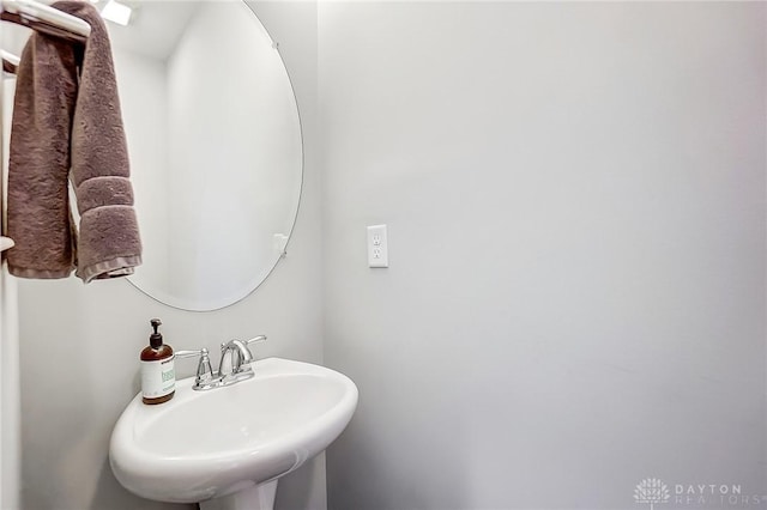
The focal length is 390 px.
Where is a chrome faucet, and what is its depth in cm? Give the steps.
Pixel: (229, 353)
Endpoints: (194, 378), (265, 339)
Apparent size = √((265 - 194)² + (378 - 339)²) = 81 px
True size ≈ 21.4 cm
Distance from the camera = focal length × true size / apparent size = 390 × 21.4 / 81 = 103.0 cm
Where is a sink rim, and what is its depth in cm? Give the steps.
Pixel: (229, 461)
Endpoints: (112, 468), (356, 404)
Apparent size = √((356 - 112)² + (468 - 404)²) = 252 px
True size ≈ 46.0 cm
Distance from the camera = focal length × true size / apparent size = 390 × 46.0 / 252 = 71.2 cm
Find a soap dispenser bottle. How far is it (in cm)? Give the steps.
Pixel: (157, 369)
Endpoints: (156, 319), (158, 402)
Apparent size = √((158 - 156)² + (402 - 319)²) = 83 px
True size ≈ 19.3 cm
Distance from the camera = focal length × true size / apparent size = 390 × 19.3 / 83 = 90.7 cm
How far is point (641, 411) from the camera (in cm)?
76.7
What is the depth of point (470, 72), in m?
0.972
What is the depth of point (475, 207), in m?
0.963
